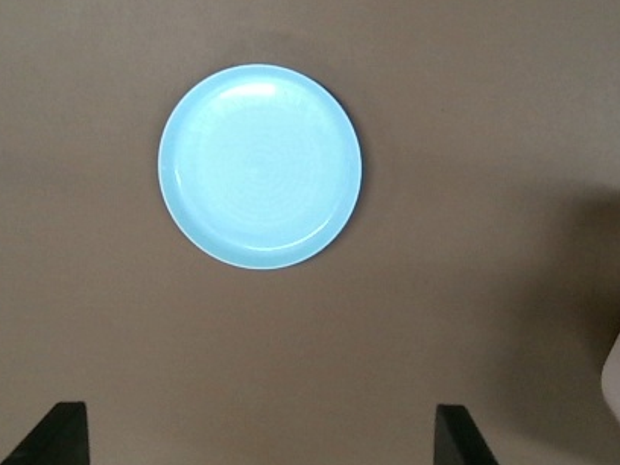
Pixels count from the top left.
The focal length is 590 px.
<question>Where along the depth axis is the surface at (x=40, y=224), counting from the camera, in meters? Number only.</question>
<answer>0.574</answer>
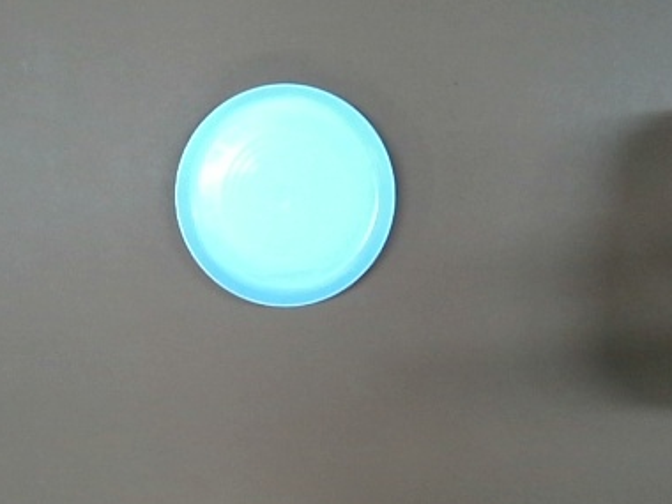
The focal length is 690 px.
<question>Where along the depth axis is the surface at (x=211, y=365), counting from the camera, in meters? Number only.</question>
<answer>0.606</answer>
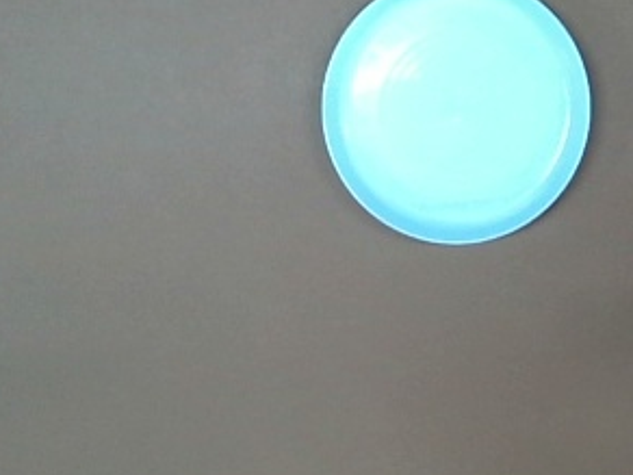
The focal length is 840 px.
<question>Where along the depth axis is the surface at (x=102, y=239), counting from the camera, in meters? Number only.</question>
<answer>0.660</answer>
